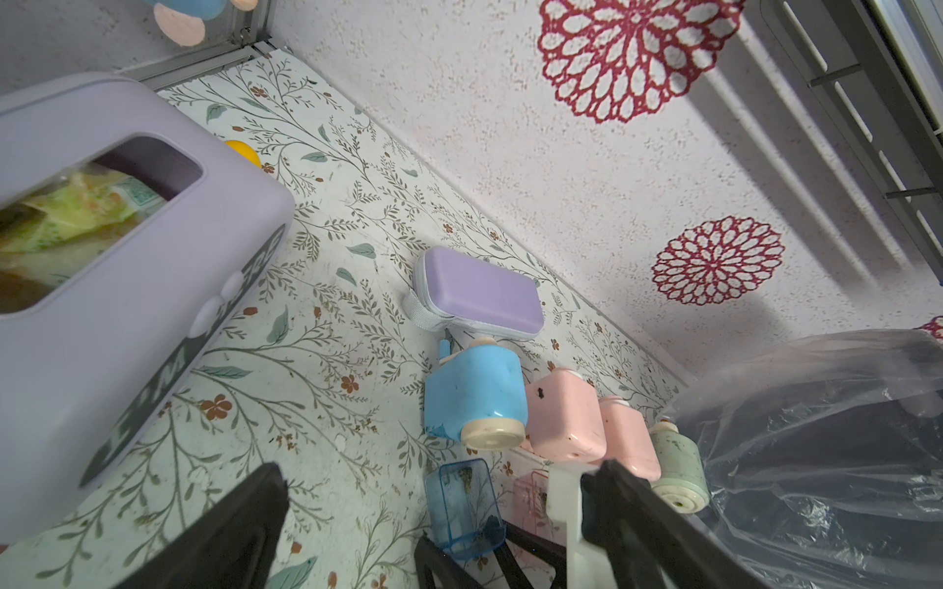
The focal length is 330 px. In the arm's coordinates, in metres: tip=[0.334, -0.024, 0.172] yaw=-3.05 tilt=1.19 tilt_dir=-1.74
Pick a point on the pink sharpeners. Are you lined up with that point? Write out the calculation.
Pink sharpeners: at (564, 418)
Spot straight below the gripper: (304, 519)
Gap right in the picture ~ 0.181 m
Gap up in the picture ~ 0.072 m
Picture right, in the arm's axes = (cos(yaw), sin(yaw)) = (cos(-3.05), sin(-3.05)) = (-0.996, -0.091)
Picture up, in the arm's axes = (-sin(yaw), cos(yaw)) = (0.091, -0.996)
Move = gap right * picture right + gap up * picture up = 0.181 * (-0.996, -0.091) + 0.072 * (0.091, -0.996) = (-0.174, -0.088) m
Goal = tip + move = (0.334, -0.024) + (-0.174, -0.088) = (0.160, -0.112) m
Length of the move = sqrt((-0.174)**2 + (-0.088)**2) = 0.195 m
Lined up (within 0.02 m)? 0.195 >= 0.02, so no
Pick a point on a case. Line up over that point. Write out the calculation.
Case: at (482, 292)
Spot straight below the gripper: (304, 519)
Gap right in the picture ~ 0.118 m
Gap up in the picture ~ 0.186 m
Picture right, in the arm's axes = (cos(yaw), sin(yaw)) = (cos(-3.05), sin(-3.05)) = (-0.996, -0.091)
Picture up, in the arm's axes = (-sin(yaw), cos(yaw)) = (0.091, -0.996)
Move = gap right * picture right + gap up * picture up = 0.118 * (-0.996, -0.091) + 0.186 * (0.091, -0.996) = (-0.101, -0.196) m
Goal = tip + move = (0.334, -0.024) + (-0.101, -0.196) = (0.233, -0.220) m
Length of the move = sqrt((-0.101)**2 + (-0.196)**2) = 0.220 m
Lined up already (within 0.02 m)? 0.220 >= 0.02, so no
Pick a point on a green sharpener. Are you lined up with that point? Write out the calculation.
Green sharpener: at (682, 466)
Spot straight below the gripper: (304, 519)
Gap right in the picture ~ 0.347 m
Gap up in the picture ~ 0.052 m
Picture right, in the arm's axes = (cos(yaw), sin(yaw)) = (cos(-3.05), sin(-3.05)) = (-0.996, -0.091)
Picture up, in the arm's axes = (-sin(yaw), cos(yaw)) = (0.091, -0.996)
Move = gap right * picture right + gap up * picture up = 0.347 * (-0.996, -0.091) + 0.052 * (0.091, -0.996) = (-0.341, -0.083) m
Goal = tip + move = (0.334, -0.024) + (-0.341, -0.083) = (-0.007, -0.107) m
Length of the move = sqrt((-0.341)**2 + (-0.083)**2) = 0.351 m
Lined up (within 0.02 m)? 0.351 >= 0.02, so no
